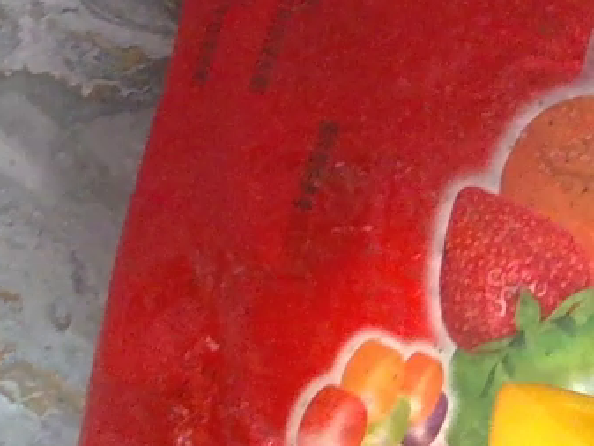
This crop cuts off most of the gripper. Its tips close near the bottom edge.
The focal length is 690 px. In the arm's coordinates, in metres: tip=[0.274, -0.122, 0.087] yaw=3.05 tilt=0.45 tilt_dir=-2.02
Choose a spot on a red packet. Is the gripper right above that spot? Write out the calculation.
Red packet: at (388, 2)
Going straight down, the gripper lands at: (200, 369)
Offset right in the picture ≈ 0.034 m
Offset up in the picture ≈ 0.062 m
Picture right, in the arm's axes = (cos(yaw), sin(yaw)) = (cos(3.05), sin(3.05)) = (-0.996, 0.091)
Picture up, in the arm's axes = (-sin(yaw), cos(yaw)) = (-0.091, -0.996)
Move = offset right × picture right + offset up × picture up = 0.034 × (-0.996, 0.091) + 0.062 × (-0.091, -0.996) = (-0.040, -0.059) m
Goal = tip + move = (0.274, -0.122) + (-0.040, -0.059) = (0.234, -0.181) m
Distance to move = √((-0.040)² + (-0.059)²) = 0.071 m
Lined up (within 0.02 m)? 0.071 ≥ 0.02, so no
